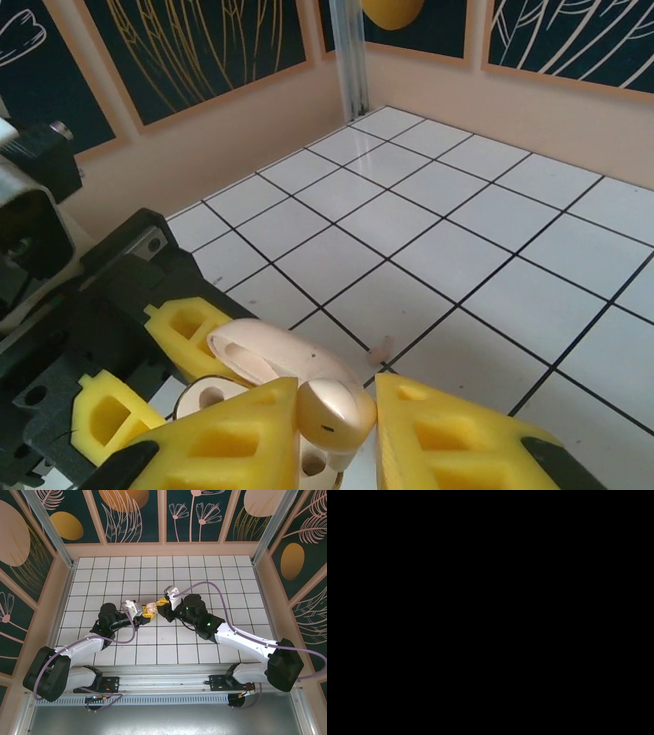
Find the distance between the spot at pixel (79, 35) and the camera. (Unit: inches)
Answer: 20.0 in
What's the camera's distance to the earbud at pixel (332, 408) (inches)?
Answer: 3.3 in
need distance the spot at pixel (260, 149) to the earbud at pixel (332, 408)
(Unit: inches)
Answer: 27.7 in
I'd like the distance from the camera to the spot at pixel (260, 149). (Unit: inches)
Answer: 29.2 in
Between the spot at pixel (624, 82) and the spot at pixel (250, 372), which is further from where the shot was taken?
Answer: The spot at pixel (624, 82)
